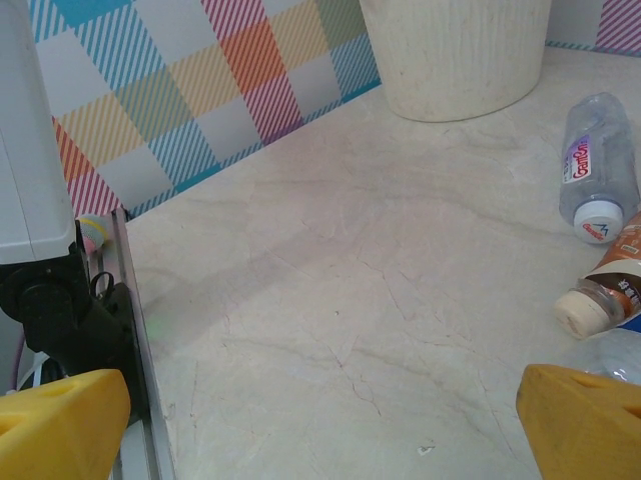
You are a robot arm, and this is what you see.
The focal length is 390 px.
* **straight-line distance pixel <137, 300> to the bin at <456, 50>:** 481 millimeters.
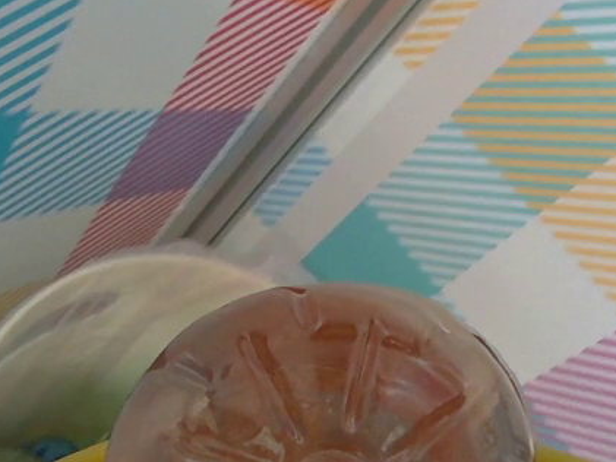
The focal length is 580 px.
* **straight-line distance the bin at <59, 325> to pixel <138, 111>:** 126 millimeters.
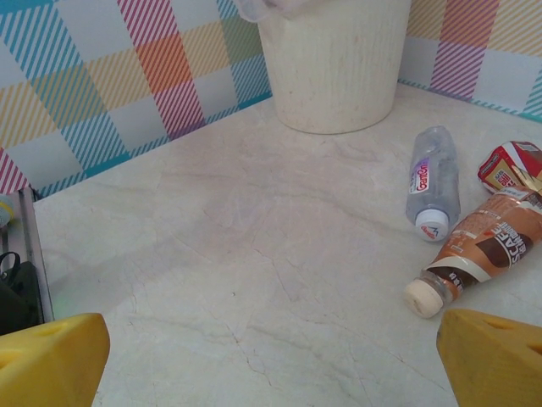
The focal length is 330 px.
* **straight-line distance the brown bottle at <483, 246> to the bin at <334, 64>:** 320 millimeters.
